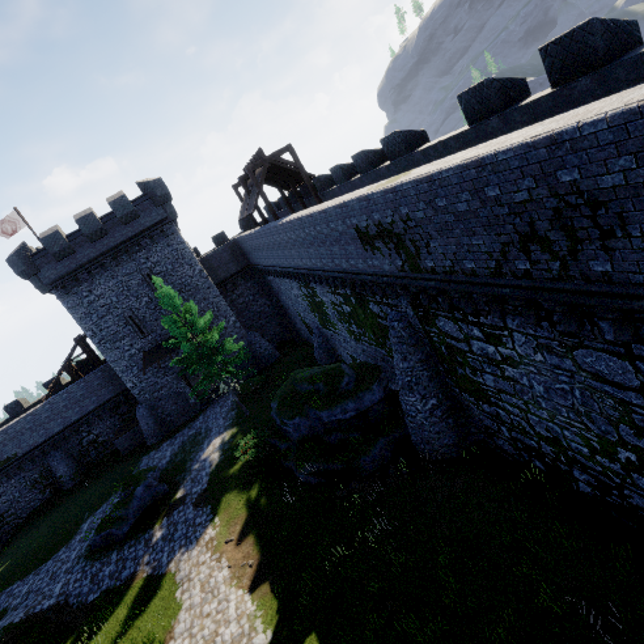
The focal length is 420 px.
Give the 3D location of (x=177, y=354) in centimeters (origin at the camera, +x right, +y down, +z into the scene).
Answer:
(-1161, 252, 3377)

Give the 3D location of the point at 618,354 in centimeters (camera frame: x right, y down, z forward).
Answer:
(544, 58, 767)

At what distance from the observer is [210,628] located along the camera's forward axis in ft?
48.3

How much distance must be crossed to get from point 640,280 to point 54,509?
129ft

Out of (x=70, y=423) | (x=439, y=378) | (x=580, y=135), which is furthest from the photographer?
(x=70, y=423)

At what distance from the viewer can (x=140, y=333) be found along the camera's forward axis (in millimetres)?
32522

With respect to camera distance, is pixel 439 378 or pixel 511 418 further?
pixel 439 378

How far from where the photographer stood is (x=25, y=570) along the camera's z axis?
2546cm

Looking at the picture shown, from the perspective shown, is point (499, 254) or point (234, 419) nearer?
point (499, 254)

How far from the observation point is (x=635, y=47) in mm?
8700

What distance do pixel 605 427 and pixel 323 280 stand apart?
1409 cm

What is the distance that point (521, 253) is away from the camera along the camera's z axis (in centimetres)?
752

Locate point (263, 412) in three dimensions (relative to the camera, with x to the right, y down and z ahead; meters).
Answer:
(-3.83, 5.93, 27.69)

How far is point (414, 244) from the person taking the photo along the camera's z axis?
10.6 metres

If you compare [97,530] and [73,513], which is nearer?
[97,530]

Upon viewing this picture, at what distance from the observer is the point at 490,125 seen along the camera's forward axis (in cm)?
1149

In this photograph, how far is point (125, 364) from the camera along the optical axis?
32587mm

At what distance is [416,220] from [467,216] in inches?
70.6

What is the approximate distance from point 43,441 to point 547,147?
132 feet

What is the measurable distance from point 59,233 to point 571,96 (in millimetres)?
30973

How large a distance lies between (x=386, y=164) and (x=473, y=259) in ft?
31.6

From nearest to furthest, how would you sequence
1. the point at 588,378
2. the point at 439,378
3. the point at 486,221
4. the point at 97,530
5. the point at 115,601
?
the point at 486,221, the point at 588,378, the point at 439,378, the point at 115,601, the point at 97,530

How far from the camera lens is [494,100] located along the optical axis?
11.2m
